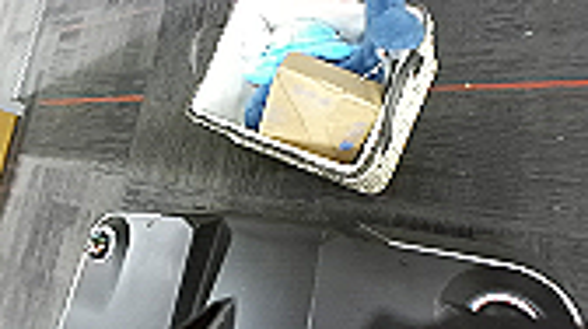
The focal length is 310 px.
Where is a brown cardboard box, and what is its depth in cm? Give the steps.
Location: (323, 106)
Edge pixels: (307, 150), (336, 67)
Span in the image = √((336 − 307)² + (150 − 67)²) = 88 px
True span ≈ 14.0 cm
Distance = focal length × true span ÷ span in the image = 310 × 14.0 ÷ 88 = 49.3 cm
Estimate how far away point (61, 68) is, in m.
1.210
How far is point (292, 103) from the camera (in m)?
0.476
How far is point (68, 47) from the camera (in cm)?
121.6
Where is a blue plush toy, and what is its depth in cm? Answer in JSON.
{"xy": [393, 29], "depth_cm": 40.9}
